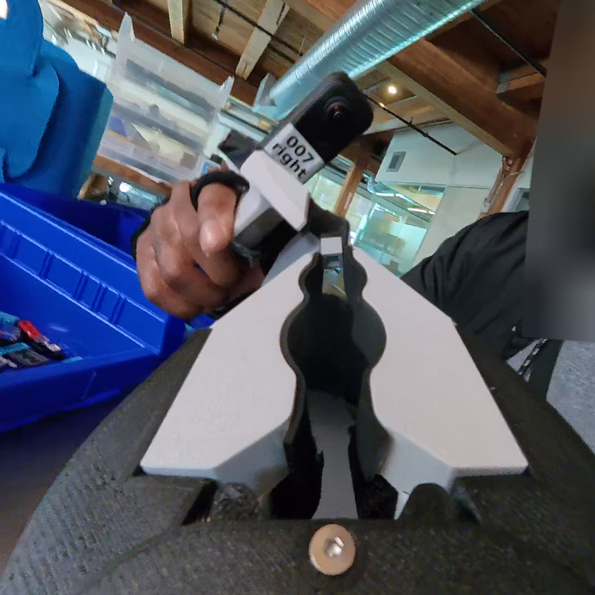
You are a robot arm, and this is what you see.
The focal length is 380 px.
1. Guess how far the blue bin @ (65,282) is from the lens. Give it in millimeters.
370 mm.
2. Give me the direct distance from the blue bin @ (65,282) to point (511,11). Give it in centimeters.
427.9 cm.
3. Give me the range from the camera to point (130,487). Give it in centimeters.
6.4 cm.
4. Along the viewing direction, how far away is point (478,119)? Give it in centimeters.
404.4 cm.
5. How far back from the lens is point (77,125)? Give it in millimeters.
512 mm.
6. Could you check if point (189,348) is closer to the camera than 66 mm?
No.
